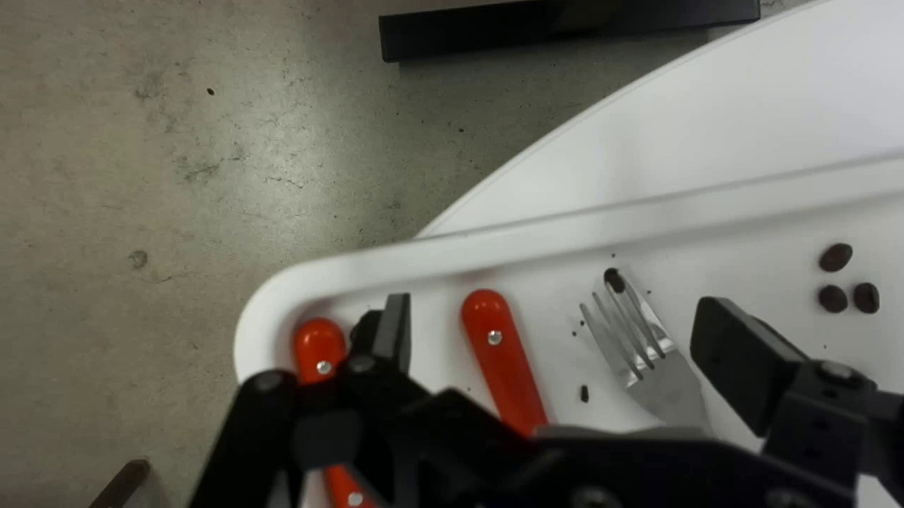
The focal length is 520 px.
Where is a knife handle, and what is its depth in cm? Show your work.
Location: (488, 322)
Edges: (481, 370), (525, 355)
Size in pixels = sqrt((525 - 481)^2 + (370 - 355)^2) = 46 px
Actual size ≈ 1.6 cm
Depth = focal length * actual size / size in pixels = 520 * 1.6 / 46 = 18.1 cm
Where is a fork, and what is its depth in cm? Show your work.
Location: (647, 364)
Edges: (618, 379), (673, 342)
Size in pixels = sqrt((673 - 618)^2 + (379 - 342)^2) = 66 px
Actual size ≈ 2.5 cm
Depth = focal length * actual size / size in pixels = 520 * 2.5 / 66 = 19.7 cm
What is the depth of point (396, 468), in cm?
9.8
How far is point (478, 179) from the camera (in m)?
0.916
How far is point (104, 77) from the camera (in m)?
0.887
